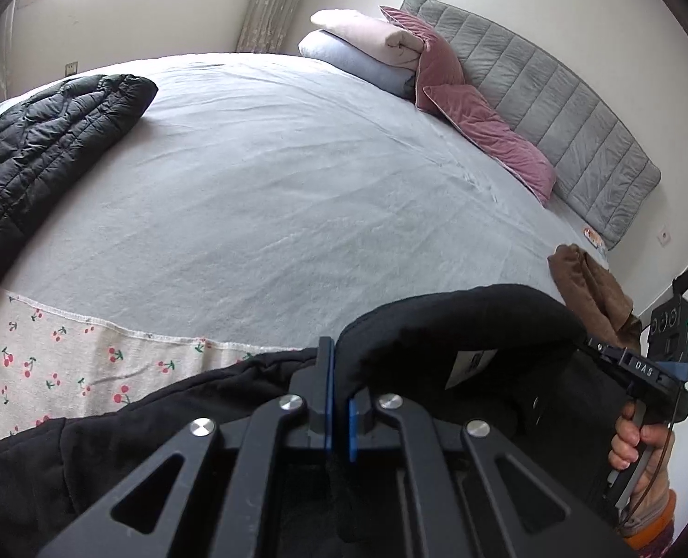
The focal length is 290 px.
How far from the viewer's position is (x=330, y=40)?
985 millimetres

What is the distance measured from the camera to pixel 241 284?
222 mm

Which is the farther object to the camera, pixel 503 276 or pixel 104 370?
pixel 503 276

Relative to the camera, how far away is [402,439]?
0.063 metres

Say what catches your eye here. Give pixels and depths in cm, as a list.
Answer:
- grey padded headboard (558, 110): 93.1 cm
- wide bed (266, 207): 28.9 cm
- black coat (465, 327): 13.0 cm

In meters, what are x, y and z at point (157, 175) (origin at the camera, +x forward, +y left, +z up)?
(0.258, 0.212, 0.117)

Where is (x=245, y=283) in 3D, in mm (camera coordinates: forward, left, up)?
(224, 80, -4)

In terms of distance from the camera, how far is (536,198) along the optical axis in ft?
2.899

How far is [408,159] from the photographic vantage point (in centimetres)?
53.2

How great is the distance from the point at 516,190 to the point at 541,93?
787mm

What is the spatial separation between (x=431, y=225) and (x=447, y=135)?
2.238 ft

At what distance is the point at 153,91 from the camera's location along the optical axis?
0.289 meters

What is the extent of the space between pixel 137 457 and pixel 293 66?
1.104m

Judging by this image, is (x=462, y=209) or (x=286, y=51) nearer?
(x=462, y=209)

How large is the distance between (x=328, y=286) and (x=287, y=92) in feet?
1.869

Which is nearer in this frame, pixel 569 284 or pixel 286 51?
pixel 569 284

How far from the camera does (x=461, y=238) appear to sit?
15.97 inches

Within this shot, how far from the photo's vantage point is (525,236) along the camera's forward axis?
1.823ft
